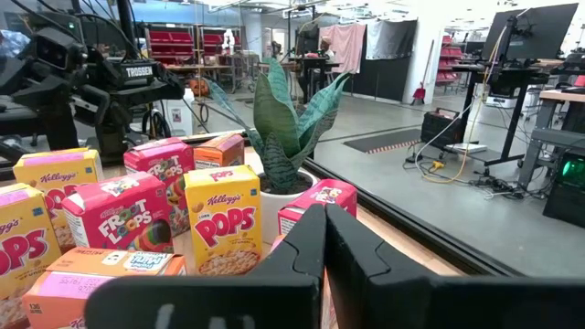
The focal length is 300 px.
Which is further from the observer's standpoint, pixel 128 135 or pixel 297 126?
pixel 128 135

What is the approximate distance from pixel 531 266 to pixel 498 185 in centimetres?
108.8

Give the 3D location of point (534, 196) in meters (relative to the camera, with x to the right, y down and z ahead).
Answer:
(1.951, 0.246, 2.403)

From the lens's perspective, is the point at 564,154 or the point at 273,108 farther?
the point at 564,154

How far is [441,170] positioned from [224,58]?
11.815ft

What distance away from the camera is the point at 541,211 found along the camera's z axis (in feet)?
7.180

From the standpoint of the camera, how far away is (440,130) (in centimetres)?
331.9

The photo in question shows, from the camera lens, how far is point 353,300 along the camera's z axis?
69mm

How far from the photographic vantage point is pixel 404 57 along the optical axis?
436.7 centimetres

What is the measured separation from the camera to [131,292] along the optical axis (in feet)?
0.110

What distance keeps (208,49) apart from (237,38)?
0.484m

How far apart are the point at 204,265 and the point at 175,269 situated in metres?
0.132

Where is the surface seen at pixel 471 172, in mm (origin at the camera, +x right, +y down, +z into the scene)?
(1651, 51, 2780)

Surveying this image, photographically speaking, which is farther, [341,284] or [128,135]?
[128,135]

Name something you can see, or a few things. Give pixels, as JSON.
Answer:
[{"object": "white pot", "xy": [278, 203]}]

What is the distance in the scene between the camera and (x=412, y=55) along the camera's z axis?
4.609 m

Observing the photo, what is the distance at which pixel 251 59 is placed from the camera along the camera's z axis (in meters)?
4.642

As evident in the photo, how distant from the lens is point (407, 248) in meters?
0.369
